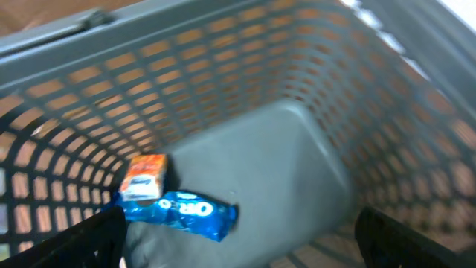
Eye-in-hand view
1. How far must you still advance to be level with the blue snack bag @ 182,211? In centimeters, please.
20.3 cm
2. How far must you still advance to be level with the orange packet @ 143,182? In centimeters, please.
20.9 cm
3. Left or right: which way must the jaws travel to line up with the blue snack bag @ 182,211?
left
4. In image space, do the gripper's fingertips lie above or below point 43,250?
above
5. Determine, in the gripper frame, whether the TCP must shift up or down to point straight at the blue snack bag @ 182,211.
down
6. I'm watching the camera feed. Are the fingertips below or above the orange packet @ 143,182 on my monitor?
below
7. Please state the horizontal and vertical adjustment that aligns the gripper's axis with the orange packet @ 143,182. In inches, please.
left by 5.5 in, then down by 5.6 in
